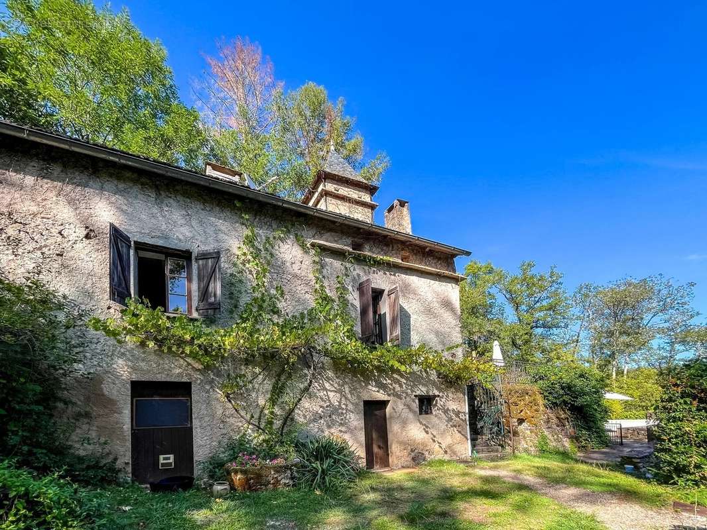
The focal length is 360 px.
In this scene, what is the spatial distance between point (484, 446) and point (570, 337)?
23.8 meters

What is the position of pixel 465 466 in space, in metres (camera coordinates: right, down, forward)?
(2.98, 5.35, 9.65)

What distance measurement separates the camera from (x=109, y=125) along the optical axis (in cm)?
1472

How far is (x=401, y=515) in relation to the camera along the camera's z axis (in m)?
5.68

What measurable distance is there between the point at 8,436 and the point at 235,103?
19.0 meters

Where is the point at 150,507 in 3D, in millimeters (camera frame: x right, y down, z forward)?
(-2919, 3491, 5227)

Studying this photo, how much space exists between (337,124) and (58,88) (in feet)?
46.7

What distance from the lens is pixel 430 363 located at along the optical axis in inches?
400

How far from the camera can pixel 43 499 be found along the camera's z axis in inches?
138

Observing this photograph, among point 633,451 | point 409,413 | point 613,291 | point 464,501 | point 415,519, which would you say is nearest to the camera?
point 415,519

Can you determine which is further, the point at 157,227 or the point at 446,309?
the point at 446,309

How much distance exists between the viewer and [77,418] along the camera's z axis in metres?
5.97

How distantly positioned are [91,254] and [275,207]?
402cm

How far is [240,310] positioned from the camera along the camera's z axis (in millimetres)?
8156

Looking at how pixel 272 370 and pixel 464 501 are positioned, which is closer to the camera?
pixel 464 501

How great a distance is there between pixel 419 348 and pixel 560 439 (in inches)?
268

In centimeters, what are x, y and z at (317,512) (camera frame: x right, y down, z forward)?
(-57, 388, 570)

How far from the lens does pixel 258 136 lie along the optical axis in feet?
66.1

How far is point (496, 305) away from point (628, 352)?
14.0 meters

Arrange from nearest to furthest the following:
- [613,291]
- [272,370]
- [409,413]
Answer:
[272,370] < [409,413] < [613,291]

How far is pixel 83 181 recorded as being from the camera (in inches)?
272

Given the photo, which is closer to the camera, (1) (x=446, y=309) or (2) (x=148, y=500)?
(2) (x=148, y=500)

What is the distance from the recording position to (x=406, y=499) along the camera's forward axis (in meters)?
6.61
